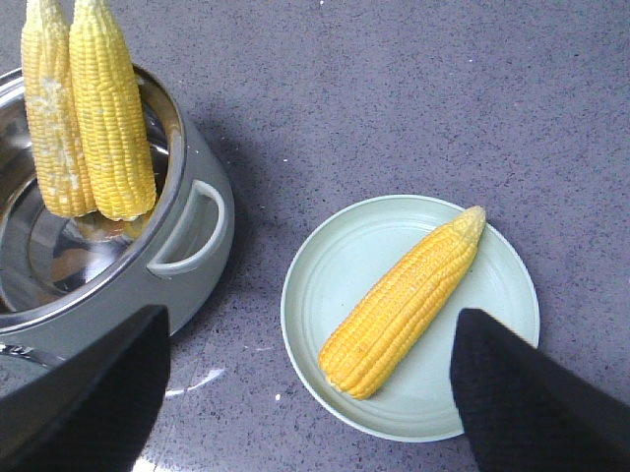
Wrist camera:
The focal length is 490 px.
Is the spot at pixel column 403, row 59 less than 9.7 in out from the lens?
no

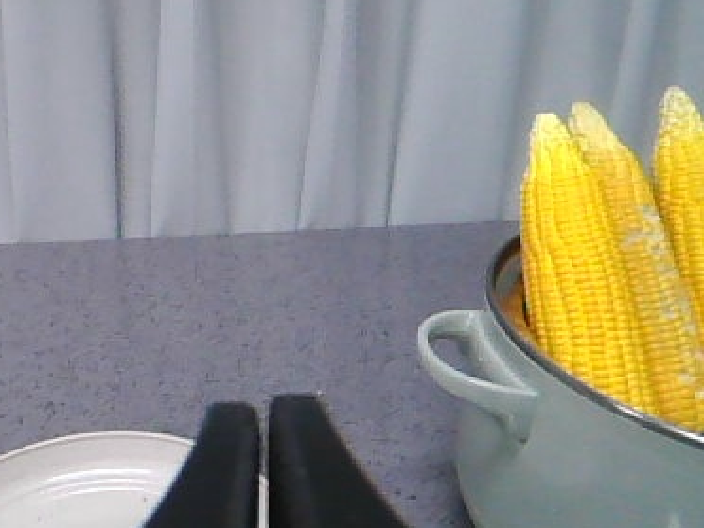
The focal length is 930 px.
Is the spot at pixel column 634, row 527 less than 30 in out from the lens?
yes

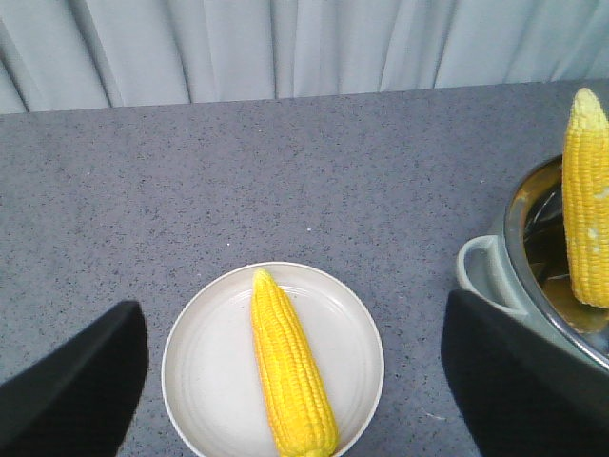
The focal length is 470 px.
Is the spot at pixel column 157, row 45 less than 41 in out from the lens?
yes

